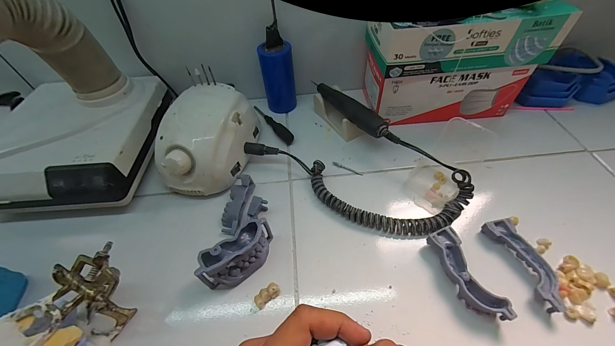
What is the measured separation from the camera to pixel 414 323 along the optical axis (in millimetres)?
236

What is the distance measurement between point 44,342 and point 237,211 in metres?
0.177

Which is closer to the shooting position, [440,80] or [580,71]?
[440,80]

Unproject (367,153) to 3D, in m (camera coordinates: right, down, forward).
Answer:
(0.086, -0.028, 0.369)

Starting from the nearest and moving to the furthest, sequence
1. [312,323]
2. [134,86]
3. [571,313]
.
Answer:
[312,323]
[571,313]
[134,86]

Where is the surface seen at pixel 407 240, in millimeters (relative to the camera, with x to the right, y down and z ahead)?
(111, 74, 286)

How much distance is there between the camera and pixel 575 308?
232 mm

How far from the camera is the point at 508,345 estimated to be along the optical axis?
22.2cm

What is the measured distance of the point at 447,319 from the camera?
23.5 centimetres

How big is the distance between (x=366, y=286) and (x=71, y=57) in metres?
0.403

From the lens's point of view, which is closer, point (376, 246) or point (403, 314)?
point (403, 314)

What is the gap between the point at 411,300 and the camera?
0.814 feet

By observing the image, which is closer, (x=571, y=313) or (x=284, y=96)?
(x=571, y=313)

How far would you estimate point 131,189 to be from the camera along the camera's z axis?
12.51 inches

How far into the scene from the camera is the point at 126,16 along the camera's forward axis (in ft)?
1.107

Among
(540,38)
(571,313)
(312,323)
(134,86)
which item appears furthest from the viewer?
(134,86)

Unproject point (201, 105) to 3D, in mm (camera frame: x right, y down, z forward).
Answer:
(-133, -85, 325)

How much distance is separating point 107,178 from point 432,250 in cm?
36.3

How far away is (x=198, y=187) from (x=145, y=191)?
0.085 metres

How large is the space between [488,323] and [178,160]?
34.7 cm

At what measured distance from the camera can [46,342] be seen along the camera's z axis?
0.188 metres

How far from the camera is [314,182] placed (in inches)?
12.82

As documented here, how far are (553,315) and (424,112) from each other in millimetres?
267
